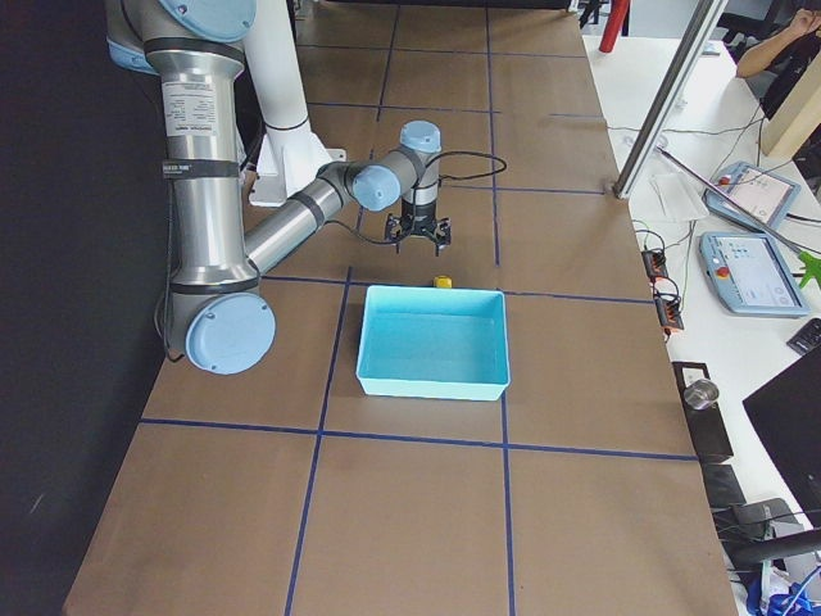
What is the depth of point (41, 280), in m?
0.833
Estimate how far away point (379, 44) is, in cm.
196.5
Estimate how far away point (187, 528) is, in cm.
91.8
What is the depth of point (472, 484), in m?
0.961
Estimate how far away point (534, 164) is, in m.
1.531
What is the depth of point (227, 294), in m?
0.622
